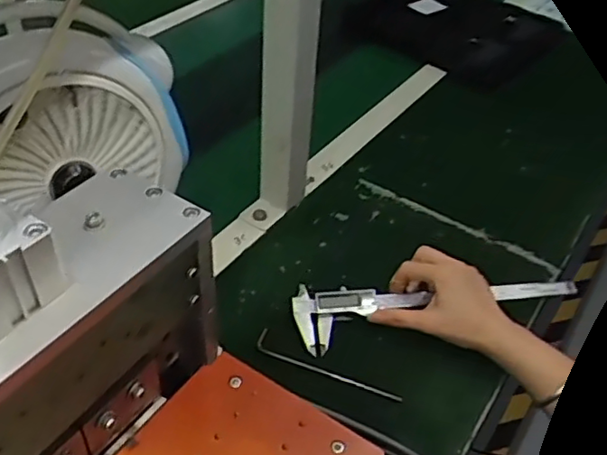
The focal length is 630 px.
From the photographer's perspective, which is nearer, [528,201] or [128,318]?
[128,318]

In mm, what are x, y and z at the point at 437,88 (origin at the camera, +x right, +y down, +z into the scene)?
(224, -232, 1045)

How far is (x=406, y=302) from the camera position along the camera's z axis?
64.6cm

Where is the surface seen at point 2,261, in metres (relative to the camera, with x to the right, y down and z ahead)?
(-0.134, 0.015, 0.278)

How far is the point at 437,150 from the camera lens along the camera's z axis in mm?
882

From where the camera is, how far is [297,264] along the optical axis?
0.684 meters

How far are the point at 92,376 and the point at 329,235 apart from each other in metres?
0.414

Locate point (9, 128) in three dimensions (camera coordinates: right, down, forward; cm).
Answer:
(-22.5, -7.6, 47.9)

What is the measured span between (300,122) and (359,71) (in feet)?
2.009

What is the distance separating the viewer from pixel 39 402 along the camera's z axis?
1.032 feet

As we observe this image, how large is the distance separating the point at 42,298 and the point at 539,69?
1.010 metres

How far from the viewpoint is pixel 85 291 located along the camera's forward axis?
0.319 meters

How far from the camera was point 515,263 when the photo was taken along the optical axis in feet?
2.379

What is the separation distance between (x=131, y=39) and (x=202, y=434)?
33.9 cm

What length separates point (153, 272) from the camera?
349 mm

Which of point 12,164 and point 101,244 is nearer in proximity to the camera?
point 101,244

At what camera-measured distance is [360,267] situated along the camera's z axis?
0.690 m

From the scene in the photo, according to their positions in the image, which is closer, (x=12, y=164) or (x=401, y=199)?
(x=12, y=164)

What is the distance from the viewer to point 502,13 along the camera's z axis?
46.62 inches

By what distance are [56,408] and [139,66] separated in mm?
325

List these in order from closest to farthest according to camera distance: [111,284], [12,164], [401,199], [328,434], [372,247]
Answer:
[111,284] < [328,434] < [12,164] < [372,247] < [401,199]

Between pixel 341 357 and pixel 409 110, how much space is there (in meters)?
0.525

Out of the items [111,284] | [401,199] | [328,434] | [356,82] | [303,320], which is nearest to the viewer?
[111,284]
